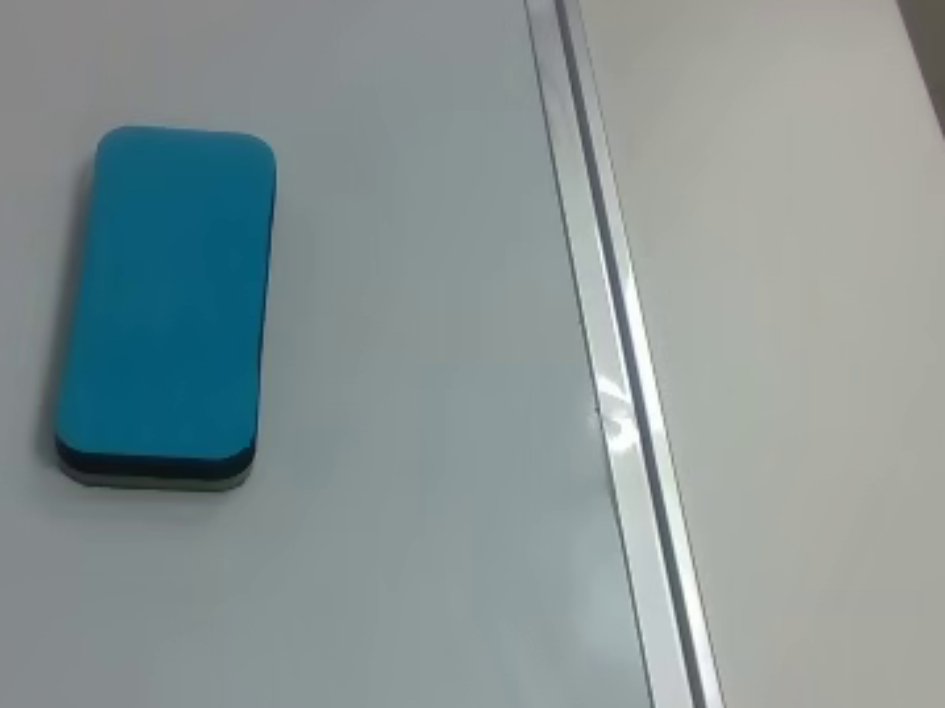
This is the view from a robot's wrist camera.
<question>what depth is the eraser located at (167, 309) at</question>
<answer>0.440 m</answer>
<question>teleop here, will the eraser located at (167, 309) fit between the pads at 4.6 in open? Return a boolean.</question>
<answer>true</answer>
